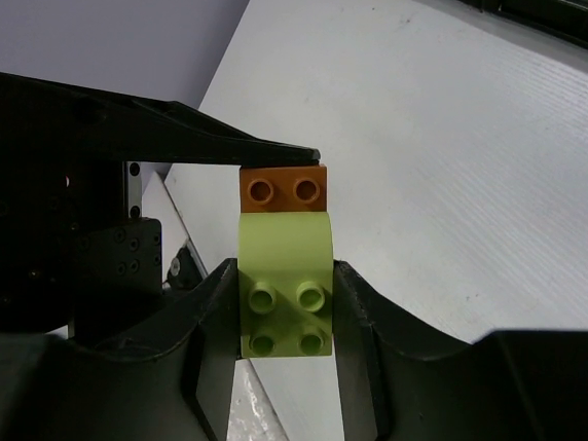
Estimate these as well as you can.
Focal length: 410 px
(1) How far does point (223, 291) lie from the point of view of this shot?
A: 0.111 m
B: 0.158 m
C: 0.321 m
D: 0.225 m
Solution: A: 0.111 m
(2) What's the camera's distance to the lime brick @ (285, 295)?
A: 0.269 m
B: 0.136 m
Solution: B: 0.136 m
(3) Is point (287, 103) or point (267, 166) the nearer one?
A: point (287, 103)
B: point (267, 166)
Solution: B: point (267, 166)
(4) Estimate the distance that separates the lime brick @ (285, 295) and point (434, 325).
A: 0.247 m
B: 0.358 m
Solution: A: 0.247 m
